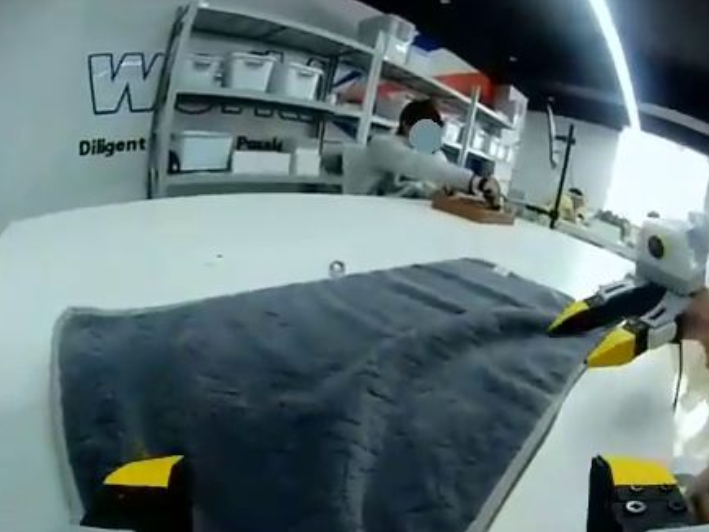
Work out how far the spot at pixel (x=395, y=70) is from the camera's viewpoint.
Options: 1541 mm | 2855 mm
2855 mm
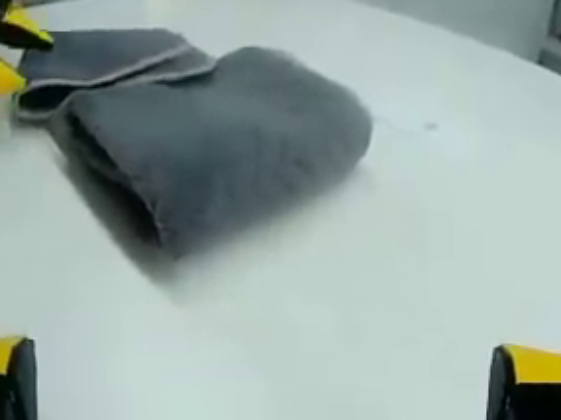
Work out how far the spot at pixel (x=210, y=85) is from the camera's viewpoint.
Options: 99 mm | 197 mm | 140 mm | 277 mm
277 mm
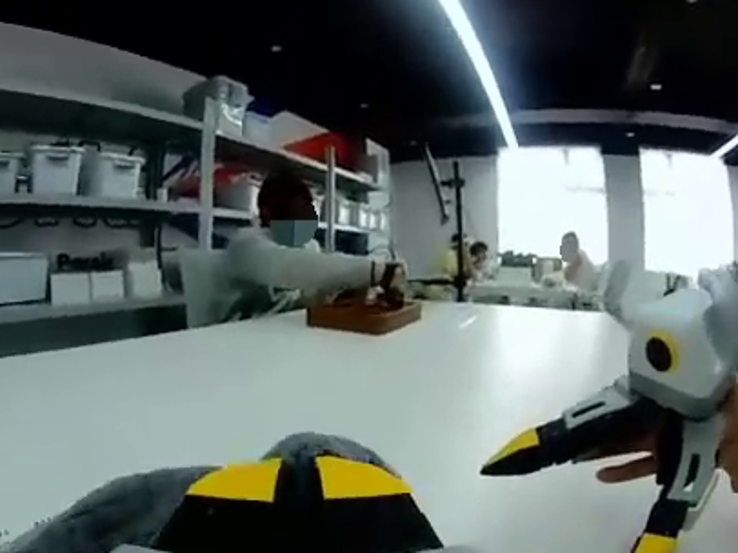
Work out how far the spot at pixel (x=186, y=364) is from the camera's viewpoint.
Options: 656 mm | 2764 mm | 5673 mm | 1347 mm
656 mm
